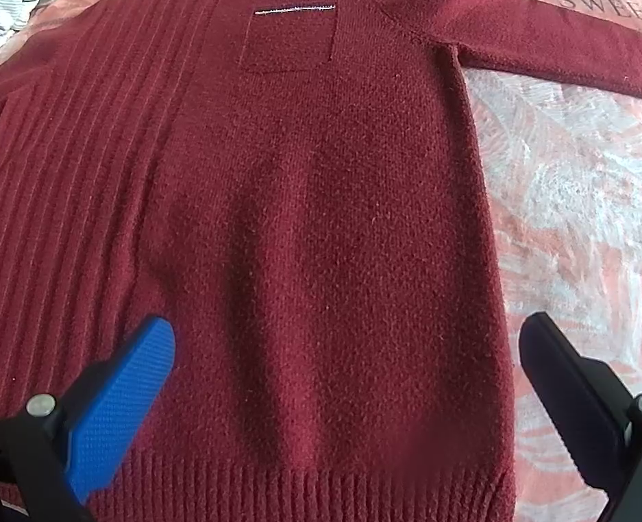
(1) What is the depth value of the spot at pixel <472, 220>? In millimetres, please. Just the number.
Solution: 252
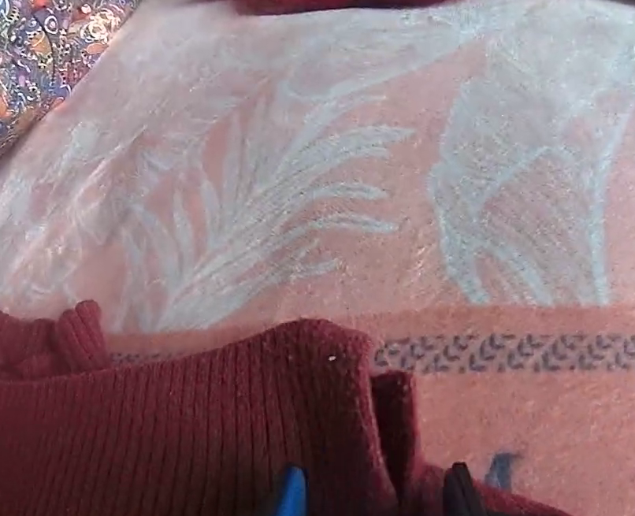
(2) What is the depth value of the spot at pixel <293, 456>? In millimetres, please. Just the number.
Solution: 139
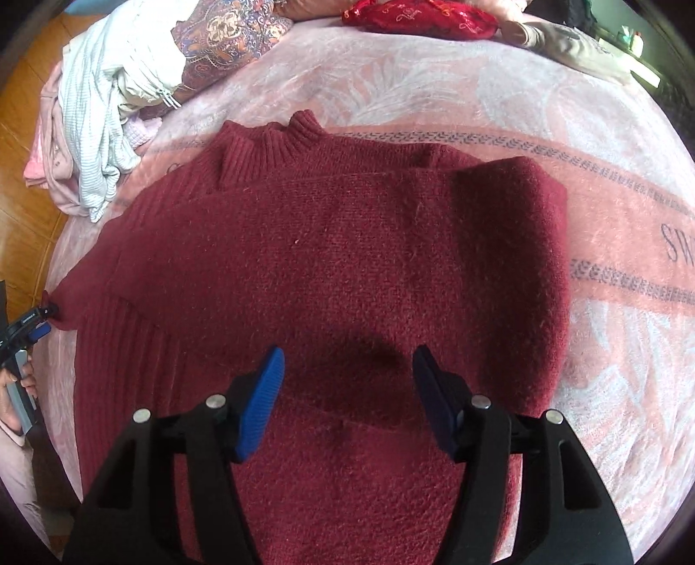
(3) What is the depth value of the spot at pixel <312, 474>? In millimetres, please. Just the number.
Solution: 131
